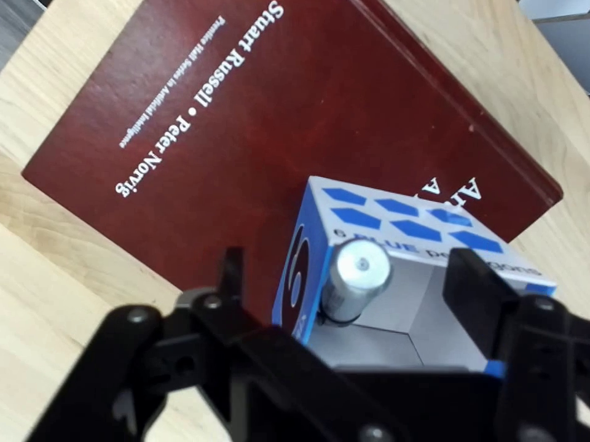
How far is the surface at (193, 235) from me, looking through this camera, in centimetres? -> approximately 26.2 cm
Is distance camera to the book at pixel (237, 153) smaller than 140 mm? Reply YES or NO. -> NO
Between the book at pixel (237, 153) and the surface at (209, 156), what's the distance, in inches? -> approximately 0.6 in
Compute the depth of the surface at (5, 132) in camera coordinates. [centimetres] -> approximately 26.9 cm
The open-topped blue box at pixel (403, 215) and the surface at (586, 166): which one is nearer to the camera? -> the open-topped blue box at pixel (403, 215)
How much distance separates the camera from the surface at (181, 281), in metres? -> approximately 0.272 m
